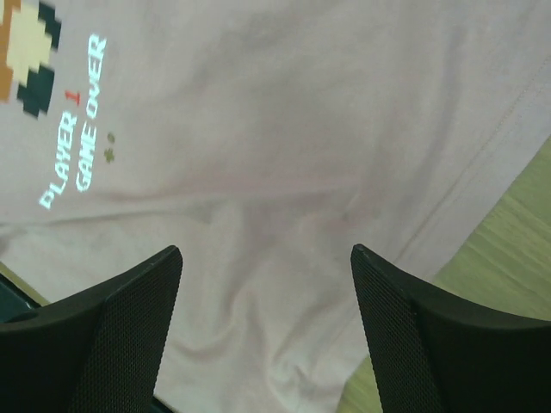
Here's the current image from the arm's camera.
Query: How far sideways must you move the gripper to be aligned with the cloth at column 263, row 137?
Result: 3 mm left
Query: Forward gap along the gripper's pointing direction between gripper tips and the cloth?
Result: 102 mm
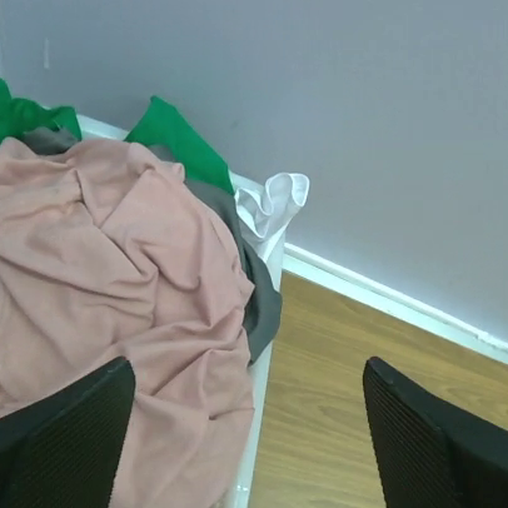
Query: How far sideways must you move the gripper to be aligned with the cloth at column 91, row 262?
Result: 99 mm left
Query: Forward gap along the gripper's pointing direction between gripper tips and the cloth at column 91, row 262?
Result: 129 mm
